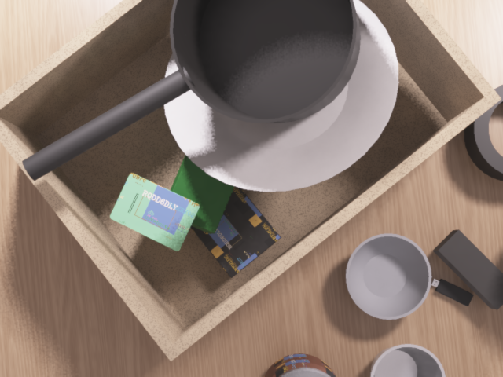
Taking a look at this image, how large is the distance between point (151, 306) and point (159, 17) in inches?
11.98

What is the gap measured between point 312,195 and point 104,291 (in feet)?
0.848

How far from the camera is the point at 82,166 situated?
3.393 feet

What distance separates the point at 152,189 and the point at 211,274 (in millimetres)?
127

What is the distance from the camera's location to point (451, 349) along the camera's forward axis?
1.021 m

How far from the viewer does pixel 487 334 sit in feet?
3.355

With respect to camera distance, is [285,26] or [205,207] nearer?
[285,26]

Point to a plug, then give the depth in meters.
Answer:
[453,291], 1.019 meters

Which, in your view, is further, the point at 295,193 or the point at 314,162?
the point at 295,193

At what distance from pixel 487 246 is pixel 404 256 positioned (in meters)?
0.097

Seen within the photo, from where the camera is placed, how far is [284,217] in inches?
40.53

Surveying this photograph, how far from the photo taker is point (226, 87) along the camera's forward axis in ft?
3.012

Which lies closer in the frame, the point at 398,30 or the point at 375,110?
the point at 375,110

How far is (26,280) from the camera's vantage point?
1.028 meters

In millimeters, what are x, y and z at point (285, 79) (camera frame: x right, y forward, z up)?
(34, 907, 108)

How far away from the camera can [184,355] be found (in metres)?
1.021

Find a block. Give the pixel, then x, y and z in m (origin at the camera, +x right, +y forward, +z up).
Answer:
(472, 268), at (0.242, 0.996, -0.087)

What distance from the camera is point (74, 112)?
1.039 m

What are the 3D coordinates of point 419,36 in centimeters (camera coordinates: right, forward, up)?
(16.8, 91.6, 15.3)
